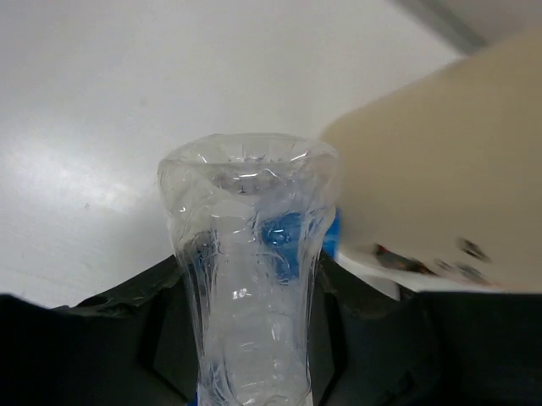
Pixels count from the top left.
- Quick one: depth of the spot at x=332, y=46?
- 16.5in.
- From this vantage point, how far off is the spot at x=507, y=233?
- 7.6in.
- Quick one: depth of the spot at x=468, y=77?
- 8.1in.
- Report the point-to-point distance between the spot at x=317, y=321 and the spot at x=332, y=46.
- 15.8in.
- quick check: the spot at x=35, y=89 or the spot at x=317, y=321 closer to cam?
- The spot at x=317, y=321.
